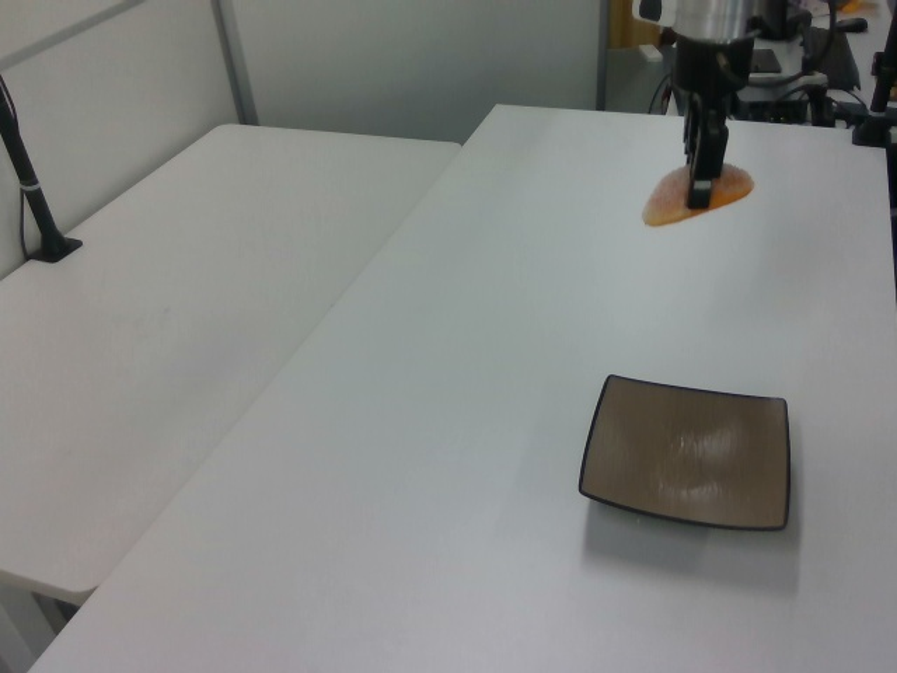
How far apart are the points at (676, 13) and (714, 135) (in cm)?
12.3
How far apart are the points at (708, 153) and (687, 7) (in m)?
0.140
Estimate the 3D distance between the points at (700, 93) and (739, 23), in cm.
7.4
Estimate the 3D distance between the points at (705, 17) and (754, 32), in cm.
5.3
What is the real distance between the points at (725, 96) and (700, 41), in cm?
5.9
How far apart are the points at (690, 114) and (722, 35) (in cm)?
9.1
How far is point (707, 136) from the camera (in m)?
0.842
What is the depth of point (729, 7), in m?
0.794
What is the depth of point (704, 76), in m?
0.840
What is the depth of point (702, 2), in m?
0.799
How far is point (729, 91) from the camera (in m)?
0.847
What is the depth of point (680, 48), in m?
0.848
